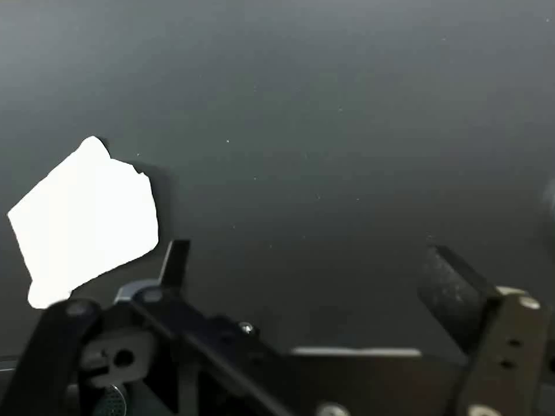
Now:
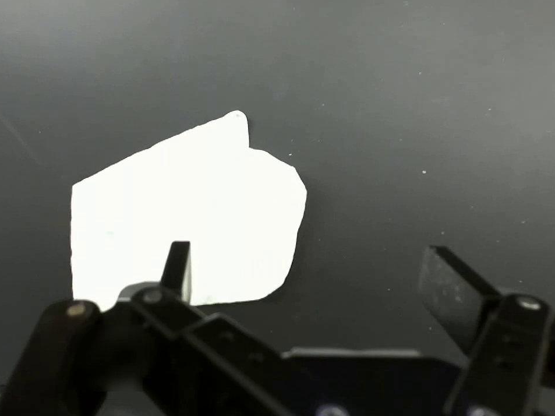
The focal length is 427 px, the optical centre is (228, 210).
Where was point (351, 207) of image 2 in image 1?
[189, 176]
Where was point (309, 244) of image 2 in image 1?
[171, 209]
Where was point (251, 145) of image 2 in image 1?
[111, 156]
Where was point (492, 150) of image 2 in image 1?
[266, 111]
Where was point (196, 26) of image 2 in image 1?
[47, 87]
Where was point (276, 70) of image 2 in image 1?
[107, 101]
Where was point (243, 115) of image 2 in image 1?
[96, 138]
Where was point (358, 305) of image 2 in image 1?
[218, 241]
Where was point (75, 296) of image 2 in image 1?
[37, 285]
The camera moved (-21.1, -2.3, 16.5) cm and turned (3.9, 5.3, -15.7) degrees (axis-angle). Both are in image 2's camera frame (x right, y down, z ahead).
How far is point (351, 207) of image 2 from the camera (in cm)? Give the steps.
Same point in image 1: (189, 176)
Lens distortion: small
Corrected for the turn = (189, 176) rotated by (-3.9, -5.3, 15.7) degrees = (156, 190)
Disparity in x = 156 − 351 = -195 px
Pixels from centre = 156 − 228 = -72 px
Depth = (focal length × move right − pixels from centre × move ahead) / disparity = (427 × (-21.1) − (-72) × 16.5) / (-195) = (-9009.7 − (-1188)) / (-195) = -7821.7 / (-195) = 40.1 cm
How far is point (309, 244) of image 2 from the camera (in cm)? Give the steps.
Same point in image 1: (171, 209)
Lens distortion: small
Corrected for the turn = (171, 209) rotated by (-3.9, -5.3, 15.7) degrees = (129, 217)
Disparity in x = 129 − 309 = -180 px
Pixels from centre = 129 − 228 = -99 px
Depth = (focal length × move right − pixels from centre × move ahead) / disparity = (427 × (-21.1) − (-99) × 16.5) / (-180) = (-9009.7 − (-1633.5)) / (-180) = -7376.2 / (-180) = 41.0 cm
